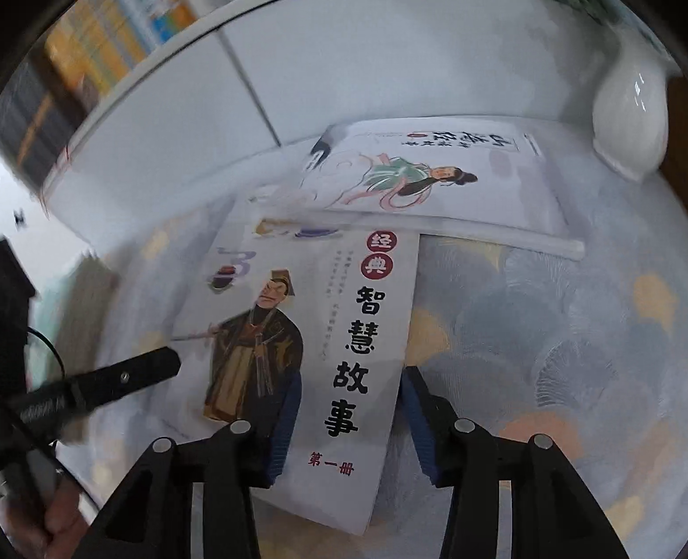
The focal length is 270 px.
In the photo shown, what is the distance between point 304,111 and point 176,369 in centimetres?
26.7

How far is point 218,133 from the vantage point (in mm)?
263

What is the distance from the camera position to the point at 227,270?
183 millimetres

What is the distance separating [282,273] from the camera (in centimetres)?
16.5

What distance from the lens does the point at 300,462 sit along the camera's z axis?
0.104m

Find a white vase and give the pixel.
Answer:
(631,120)

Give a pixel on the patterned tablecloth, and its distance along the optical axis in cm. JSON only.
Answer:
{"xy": [542, 323], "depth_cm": 10.6}

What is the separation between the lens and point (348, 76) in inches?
8.51

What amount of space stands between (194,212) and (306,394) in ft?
0.756

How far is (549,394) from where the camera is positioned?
8.8 cm

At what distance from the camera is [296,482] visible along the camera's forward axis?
0.323 ft

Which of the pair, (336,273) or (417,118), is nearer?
(336,273)

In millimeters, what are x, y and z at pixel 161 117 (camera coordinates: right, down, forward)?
(-215, -200, 227)

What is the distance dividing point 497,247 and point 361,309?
8.5 cm

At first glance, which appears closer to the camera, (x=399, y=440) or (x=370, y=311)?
(x=399, y=440)

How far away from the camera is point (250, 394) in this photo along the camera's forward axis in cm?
12.8

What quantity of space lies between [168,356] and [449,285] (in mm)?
153

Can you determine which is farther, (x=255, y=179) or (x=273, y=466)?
(x=255, y=179)

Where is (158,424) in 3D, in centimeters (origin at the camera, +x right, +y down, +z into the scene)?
(-12.6, 9.4, 13.2)
